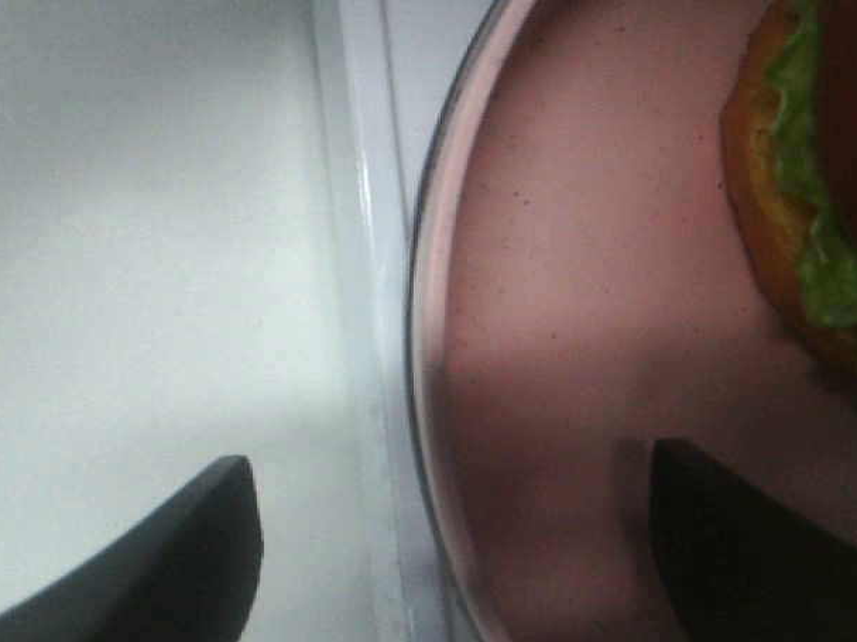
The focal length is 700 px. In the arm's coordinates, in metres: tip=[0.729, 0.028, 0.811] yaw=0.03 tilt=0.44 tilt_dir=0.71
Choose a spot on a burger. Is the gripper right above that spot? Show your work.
Burger: at (812, 212)
Spot straight below the gripper: (446, 497)
Error right in the image: about 0.064 m
Error up in the image: about 0.049 m
Image right, in the arm's axes = (cos(yaw), sin(yaw)) = (cos(0.03), sin(0.03)) = (1.000, 0.030)
Image up, in the arm's axes = (-sin(yaw), cos(yaw)) = (-0.030, 1.000)
Move = error right * image right + error up * image up = 0.064 * (1.000, 0.030) + 0.049 * (-0.030, 1.000) = (0.063, 0.051) m
New position = tip + move = (0.729, 0.028) + (0.063, 0.051) = (0.792, 0.079) m
Length of the move = sqrt(0.063^2 + 0.051^2) = 0.081 m
Lined up (within 0.02 m)? 0.081 >= 0.02, so no
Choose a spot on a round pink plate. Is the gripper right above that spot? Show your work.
Round pink plate: at (586, 282)
Spot straight below the gripper: (446, 497)
Error right in the image: about 0.036 m
Error up in the image: about 0.036 m
Image right, in the arm's axes = (cos(yaw), sin(yaw)) = (cos(0.03), sin(0.03)) = (1.000, 0.030)
Image up, in the arm's axes = (-sin(yaw), cos(yaw)) = (-0.030, 1.000)
Move = error right * image right + error up * image up = 0.036 * (1.000, 0.030) + 0.036 * (-0.030, 1.000) = (0.035, 0.037) m
New position = tip + move = (0.729, 0.028) + (0.035, 0.037) = (0.764, 0.065) m
Length of the move = sqrt(0.035^2 + 0.037^2) = 0.051 m
Lined up (within 0.02 m)? 0.051 >= 0.02, so no
